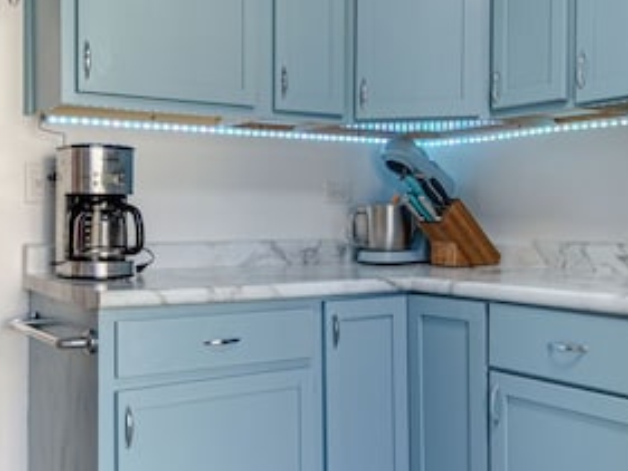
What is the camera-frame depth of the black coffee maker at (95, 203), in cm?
218.4
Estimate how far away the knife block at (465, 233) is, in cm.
263.3
